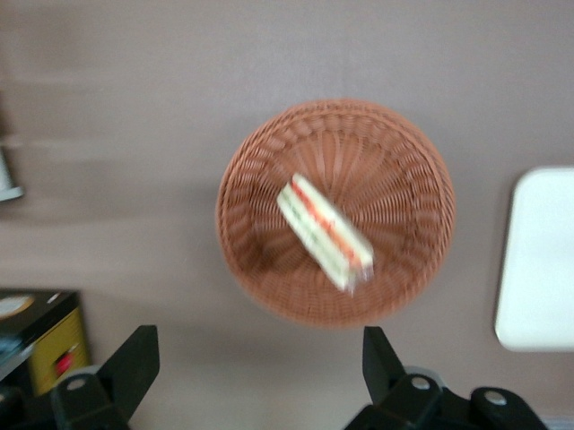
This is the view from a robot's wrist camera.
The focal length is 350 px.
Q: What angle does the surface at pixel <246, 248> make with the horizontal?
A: roughly 57°
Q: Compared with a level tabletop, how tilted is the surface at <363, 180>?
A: roughly 8°
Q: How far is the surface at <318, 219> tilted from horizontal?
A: roughly 43°
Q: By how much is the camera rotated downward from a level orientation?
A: roughly 76°
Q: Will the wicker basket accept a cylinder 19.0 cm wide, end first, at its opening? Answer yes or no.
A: yes
